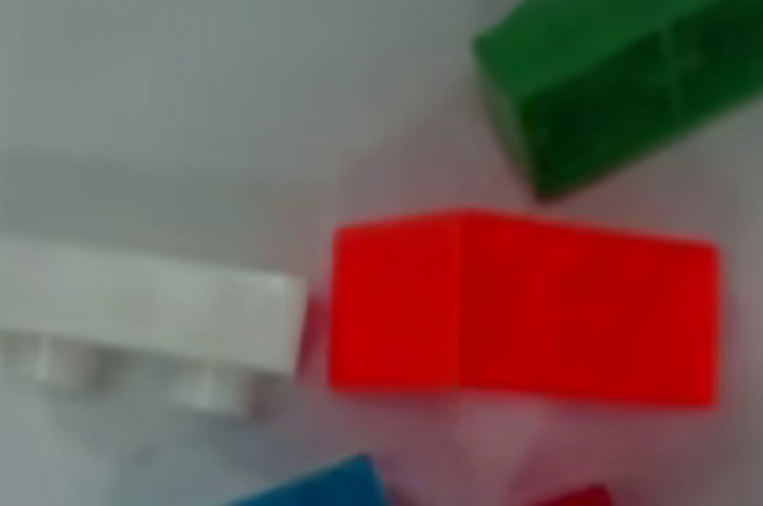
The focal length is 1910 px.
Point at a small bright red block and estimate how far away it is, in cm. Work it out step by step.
Location: (463, 295)
Opposite edges: (335, 295), (717, 316)
Size in pixels = √((717 - 335)² + (316 - 295)²) = 383 px
True size ≈ 3.6 cm
Distance from the camera = focal length × true size / size in pixels = 1910 × 3.6 / 383 = 18.0 cm
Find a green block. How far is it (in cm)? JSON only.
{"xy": [612, 64], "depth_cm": 17.8}
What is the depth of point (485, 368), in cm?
17.1
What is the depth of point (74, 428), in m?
0.192
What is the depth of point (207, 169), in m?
0.193
